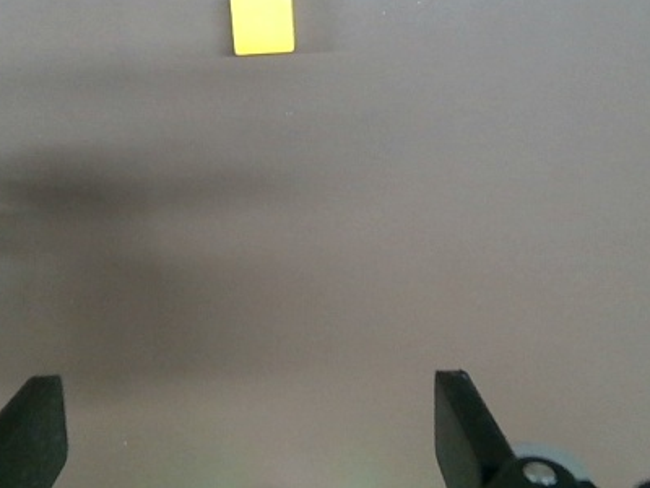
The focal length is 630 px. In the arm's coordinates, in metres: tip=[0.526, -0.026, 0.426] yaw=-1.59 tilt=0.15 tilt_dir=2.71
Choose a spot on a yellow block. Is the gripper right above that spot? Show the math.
Yellow block: at (260, 13)
Where the gripper would land: (303, 99)
Gap right in the picture ≈ -0.035 m
Gap up in the picture ≈ 0.079 m
Picture right, in the arm's axes = (cos(yaw), sin(yaw)) = (cos(-1.59), sin(-1.59)) = (-0.019, -1.000)
Picture up, in the arm's axes = (-sin(yaw), cos(yaw)) = (1.000, -0.019)
Move = gap right × picture right + gap up × picture up = -0.035 × (-0.019, -1.000) + 0.079 × (1.000, -0.019) = (0.080, 0.033) m
New position = tip + move = (0.526, -0.026) + (0.080, 0.033) = (0.606, 0.007) m
Distance to move = √(0.080² + 0.033²) = 0.087 m
Lined up (within 0.02 m)? 0.087 ≥ 0.02, so no
